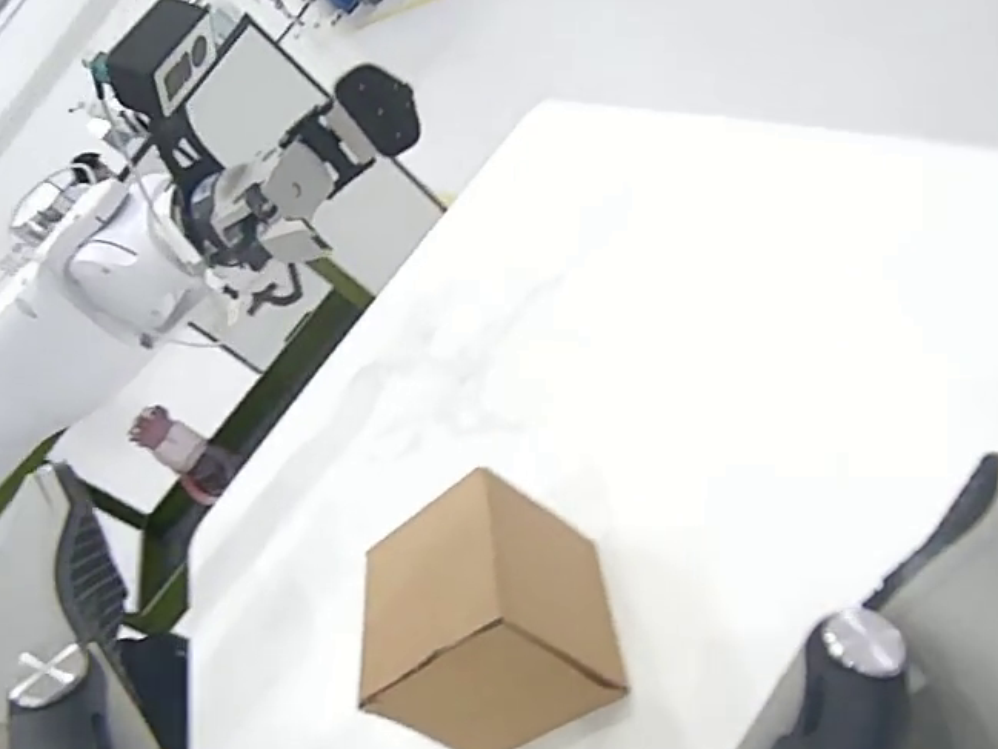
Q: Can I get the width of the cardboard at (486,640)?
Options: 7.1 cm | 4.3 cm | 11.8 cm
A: 11.8 cm
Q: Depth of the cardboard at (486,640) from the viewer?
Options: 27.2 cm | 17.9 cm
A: 27.2 cm
